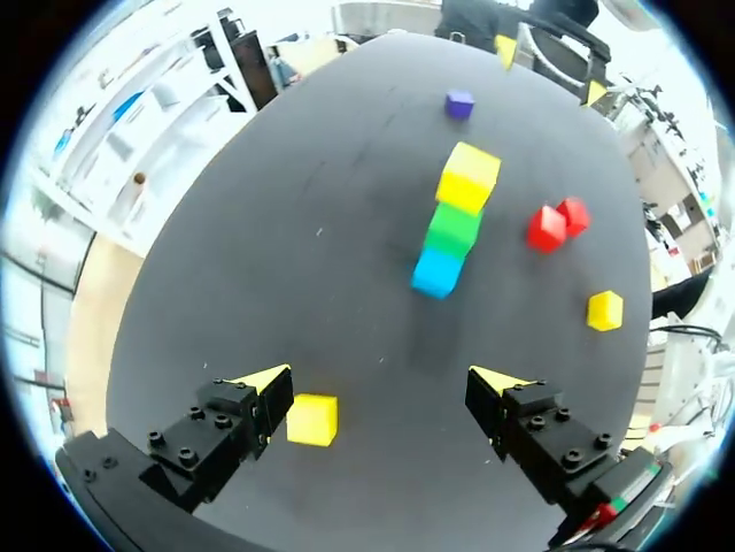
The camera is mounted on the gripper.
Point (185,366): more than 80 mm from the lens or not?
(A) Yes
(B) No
(A)
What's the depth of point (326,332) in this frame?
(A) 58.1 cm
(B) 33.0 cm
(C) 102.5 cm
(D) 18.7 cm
(D)
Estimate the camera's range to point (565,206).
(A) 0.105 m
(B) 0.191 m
(B)
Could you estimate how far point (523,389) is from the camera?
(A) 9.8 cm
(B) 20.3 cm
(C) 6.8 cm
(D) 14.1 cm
(C)
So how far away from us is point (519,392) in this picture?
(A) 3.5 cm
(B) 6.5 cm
(B)
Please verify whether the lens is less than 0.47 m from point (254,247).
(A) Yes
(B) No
(A)
